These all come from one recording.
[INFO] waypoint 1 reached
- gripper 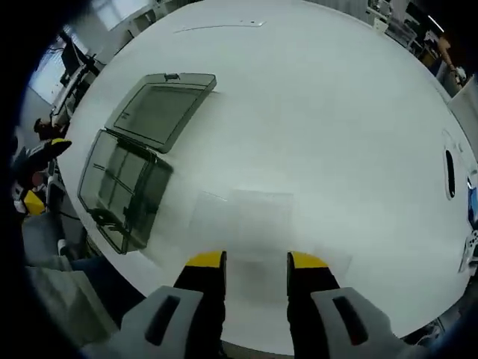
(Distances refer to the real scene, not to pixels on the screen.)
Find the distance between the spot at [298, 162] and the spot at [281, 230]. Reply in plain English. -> Approximately 0.074 metres.
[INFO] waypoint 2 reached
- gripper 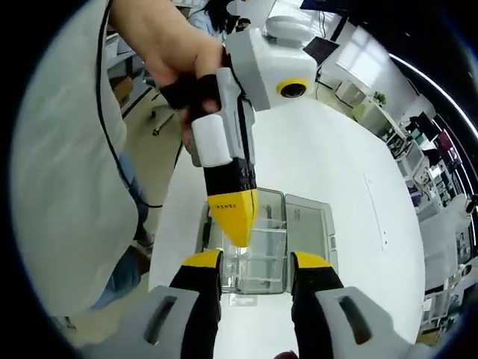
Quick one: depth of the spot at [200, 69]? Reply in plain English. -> Close to 0.088 metres.
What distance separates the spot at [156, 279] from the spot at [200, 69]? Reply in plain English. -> Around 0.263 metres, point to point.
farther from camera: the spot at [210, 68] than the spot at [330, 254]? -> no
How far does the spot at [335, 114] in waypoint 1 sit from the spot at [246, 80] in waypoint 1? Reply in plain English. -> I get 0.135 metres.
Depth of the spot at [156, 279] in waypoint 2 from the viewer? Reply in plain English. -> I'd say 0.171 metres.
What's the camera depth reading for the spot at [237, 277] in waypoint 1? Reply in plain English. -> 0.143 metres from the camera.
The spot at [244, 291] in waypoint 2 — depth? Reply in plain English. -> Depth: 0.169 metres.
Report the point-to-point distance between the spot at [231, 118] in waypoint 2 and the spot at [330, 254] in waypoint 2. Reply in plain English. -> Looks like 0.290 metres.
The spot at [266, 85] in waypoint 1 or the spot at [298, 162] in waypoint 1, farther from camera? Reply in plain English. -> I'd go with the spot at [266, 85] in waypoint 1.
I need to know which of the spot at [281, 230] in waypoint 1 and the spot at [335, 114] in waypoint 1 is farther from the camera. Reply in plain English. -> The spot at [335, 114] in waypoint 1 sits farther back.
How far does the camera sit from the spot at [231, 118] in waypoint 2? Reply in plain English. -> Somewhere near 0.091 metres.
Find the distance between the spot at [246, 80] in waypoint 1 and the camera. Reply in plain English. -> 0.195 metres.
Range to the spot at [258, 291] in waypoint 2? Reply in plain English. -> Approximately 0.171 metres.
